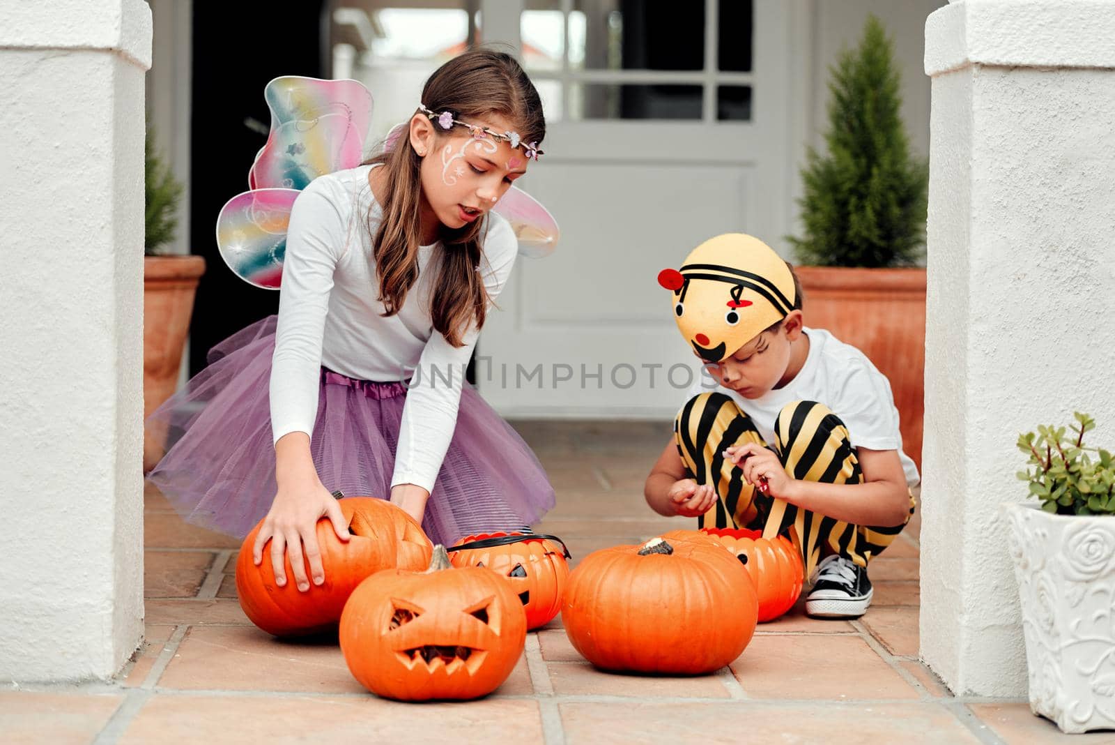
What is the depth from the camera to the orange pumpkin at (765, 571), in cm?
258.2
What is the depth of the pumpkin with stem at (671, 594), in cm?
220.5
